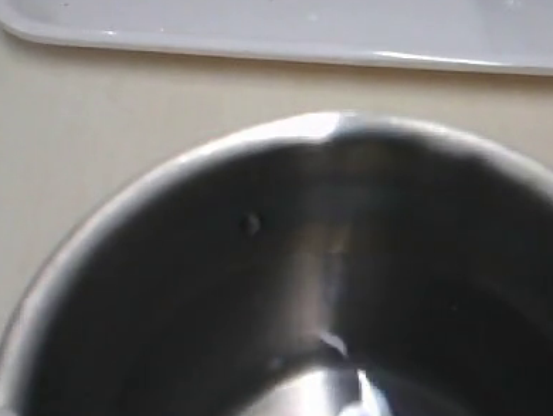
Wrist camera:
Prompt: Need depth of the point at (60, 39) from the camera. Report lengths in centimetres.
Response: 23.3 centimetres

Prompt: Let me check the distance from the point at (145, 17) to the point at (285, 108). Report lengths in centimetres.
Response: 7.0 centimetres

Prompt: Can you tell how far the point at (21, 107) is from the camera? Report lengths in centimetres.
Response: 22.3 centimetres

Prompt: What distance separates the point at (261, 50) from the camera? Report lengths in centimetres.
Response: 22.5 centimetres

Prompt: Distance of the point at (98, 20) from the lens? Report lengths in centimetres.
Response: 25.3 centimetres

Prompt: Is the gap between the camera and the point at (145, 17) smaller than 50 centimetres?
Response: yes

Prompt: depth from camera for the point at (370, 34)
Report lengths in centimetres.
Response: 24.5 centimetres

